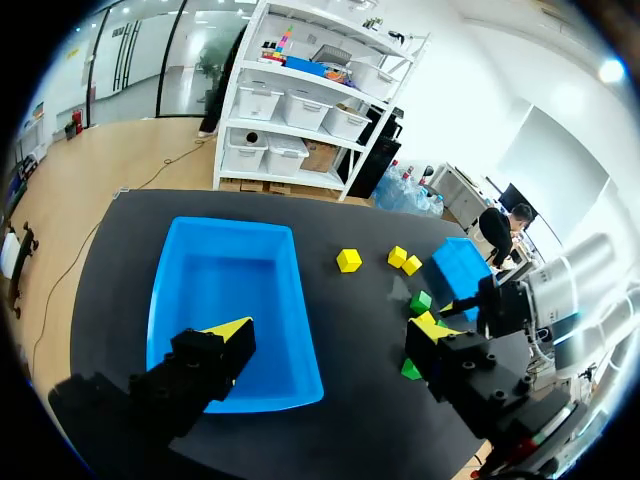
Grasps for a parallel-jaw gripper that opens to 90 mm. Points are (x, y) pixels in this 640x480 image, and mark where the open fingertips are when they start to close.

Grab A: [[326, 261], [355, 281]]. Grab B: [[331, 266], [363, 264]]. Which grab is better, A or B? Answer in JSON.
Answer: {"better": "B", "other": "slips"}

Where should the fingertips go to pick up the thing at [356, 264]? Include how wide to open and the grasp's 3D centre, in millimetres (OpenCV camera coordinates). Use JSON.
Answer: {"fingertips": [[333, 253], [360, 273]], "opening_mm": 62, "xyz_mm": [31, 35, 384]}

